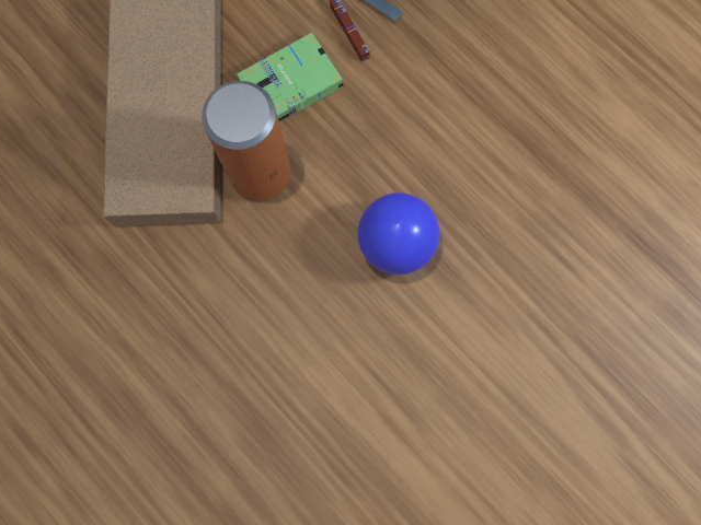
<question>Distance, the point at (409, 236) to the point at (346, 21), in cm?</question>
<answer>22.2 cm</answer>
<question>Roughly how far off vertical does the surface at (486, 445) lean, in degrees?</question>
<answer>90 deg</answer>
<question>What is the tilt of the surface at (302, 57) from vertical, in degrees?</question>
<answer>90 deg</answer>
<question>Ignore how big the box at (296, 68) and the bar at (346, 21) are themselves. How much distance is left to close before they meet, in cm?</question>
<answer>2.6 cm</answer>
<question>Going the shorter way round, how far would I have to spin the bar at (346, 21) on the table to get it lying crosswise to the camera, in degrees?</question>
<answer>62 deg</answer>
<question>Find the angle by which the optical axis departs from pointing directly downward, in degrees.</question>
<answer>13 deg</answer>
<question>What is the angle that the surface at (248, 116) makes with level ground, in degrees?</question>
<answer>0 deg</answer>
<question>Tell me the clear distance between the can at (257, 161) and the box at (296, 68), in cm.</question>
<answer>1.4 cm</answer>
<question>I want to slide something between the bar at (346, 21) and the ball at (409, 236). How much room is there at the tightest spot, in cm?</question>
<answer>13.8 cm</answer>
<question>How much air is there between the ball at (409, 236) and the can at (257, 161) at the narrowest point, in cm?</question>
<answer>7.3 cm</answer>
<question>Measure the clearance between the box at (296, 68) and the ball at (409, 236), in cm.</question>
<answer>11.4 cm</answer>
